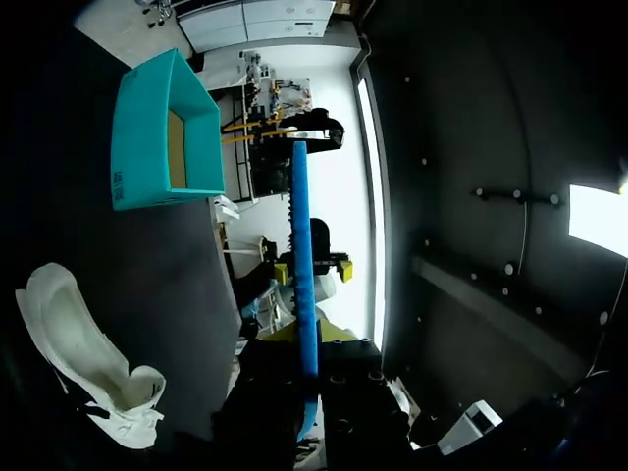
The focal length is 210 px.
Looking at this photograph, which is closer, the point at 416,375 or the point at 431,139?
the point at 431,139

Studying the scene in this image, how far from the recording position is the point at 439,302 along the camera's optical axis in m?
2.83

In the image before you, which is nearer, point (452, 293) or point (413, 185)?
point (452, 293)

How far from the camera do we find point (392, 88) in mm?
2551

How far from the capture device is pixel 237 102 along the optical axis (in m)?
2.57

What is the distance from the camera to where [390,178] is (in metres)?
2.92

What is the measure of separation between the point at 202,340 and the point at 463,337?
3200mm

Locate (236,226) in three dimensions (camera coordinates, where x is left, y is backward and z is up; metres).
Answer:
(1.144, -3.015, 0.219)

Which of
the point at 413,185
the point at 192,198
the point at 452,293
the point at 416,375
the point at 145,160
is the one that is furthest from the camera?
the point at 416,375

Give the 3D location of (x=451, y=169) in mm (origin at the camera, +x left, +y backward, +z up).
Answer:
(-1873, -2199, 955)

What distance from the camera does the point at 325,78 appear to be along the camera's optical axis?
9.008ft

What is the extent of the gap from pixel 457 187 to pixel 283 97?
2.90 m

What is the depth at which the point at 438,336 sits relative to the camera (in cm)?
278.4

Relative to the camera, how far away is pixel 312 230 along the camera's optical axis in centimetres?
40.3

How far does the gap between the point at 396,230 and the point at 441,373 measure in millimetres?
2706

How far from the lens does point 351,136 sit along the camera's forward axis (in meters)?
3.04

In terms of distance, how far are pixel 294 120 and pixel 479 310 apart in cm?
290.1
